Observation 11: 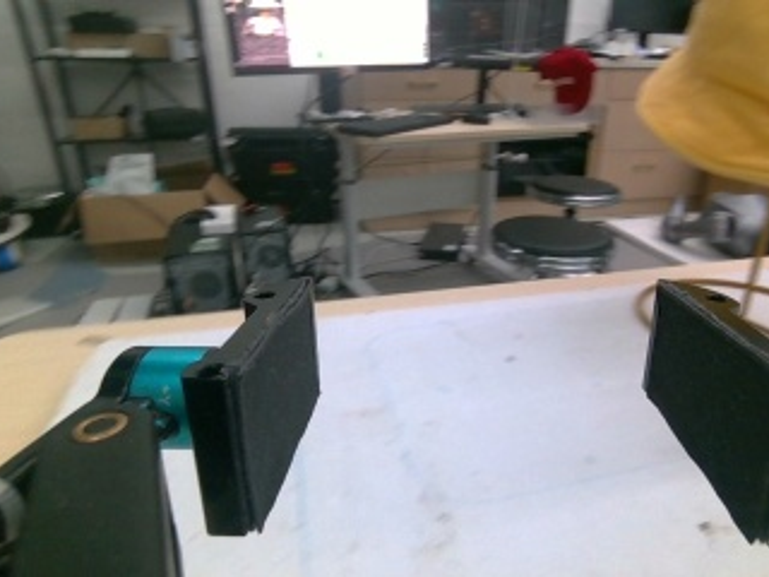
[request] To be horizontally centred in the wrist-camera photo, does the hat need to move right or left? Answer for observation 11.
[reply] left
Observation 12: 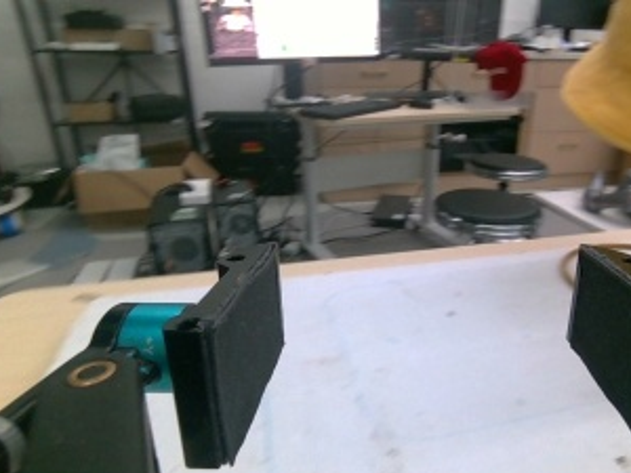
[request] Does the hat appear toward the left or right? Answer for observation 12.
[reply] right
